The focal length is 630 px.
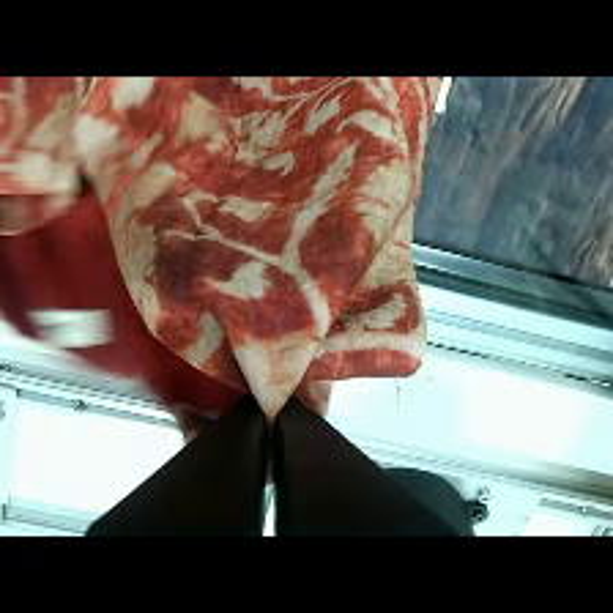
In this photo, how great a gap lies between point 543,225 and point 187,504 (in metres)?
0.35

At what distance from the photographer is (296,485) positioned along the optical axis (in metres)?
0.11

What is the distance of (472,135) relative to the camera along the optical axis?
0.36 m

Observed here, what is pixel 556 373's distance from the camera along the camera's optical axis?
1.431 ft

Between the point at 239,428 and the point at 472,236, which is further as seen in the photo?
the point at 472,236

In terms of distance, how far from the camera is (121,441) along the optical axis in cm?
46.0

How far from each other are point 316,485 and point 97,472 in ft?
1.30

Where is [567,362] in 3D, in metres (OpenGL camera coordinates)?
(0.207, -0.016, -0.433)

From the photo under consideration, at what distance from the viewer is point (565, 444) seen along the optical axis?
1.520 feet

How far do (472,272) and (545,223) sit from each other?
0.169ft

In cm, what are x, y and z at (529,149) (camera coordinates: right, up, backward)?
(15.3, 11.0, -36.6)

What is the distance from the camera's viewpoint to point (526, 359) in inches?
16.95

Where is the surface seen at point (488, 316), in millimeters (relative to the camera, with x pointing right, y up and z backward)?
(147, 15, -415)

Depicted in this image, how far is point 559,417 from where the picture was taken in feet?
1.48

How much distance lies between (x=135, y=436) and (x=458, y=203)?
272mm

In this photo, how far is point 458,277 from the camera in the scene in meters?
0.41

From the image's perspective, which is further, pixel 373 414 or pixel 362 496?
pixel 373 414

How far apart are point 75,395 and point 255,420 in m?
0.33

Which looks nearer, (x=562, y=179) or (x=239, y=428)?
(x=239, y=428)

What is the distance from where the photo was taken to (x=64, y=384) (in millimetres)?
435

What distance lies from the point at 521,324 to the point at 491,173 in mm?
106
